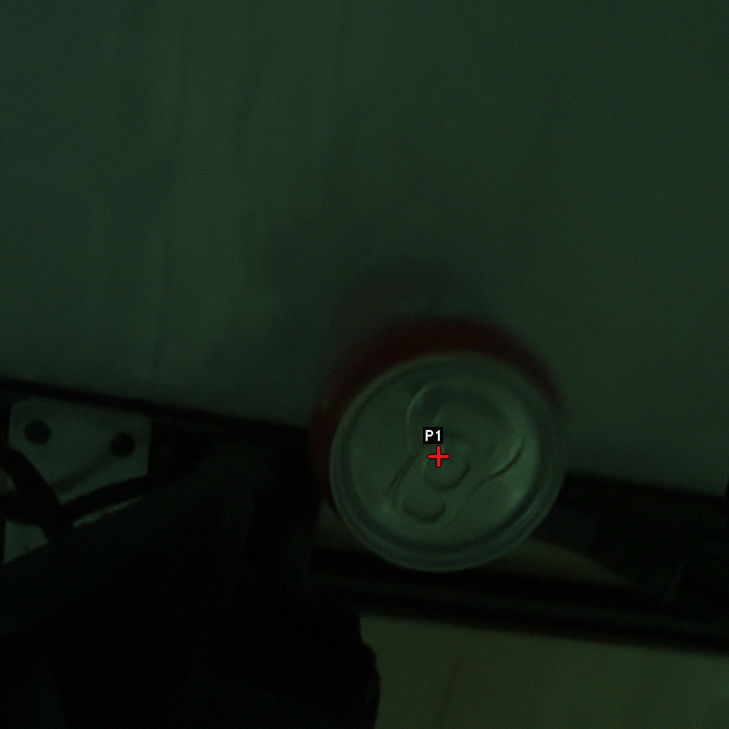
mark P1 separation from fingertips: 2.0 in
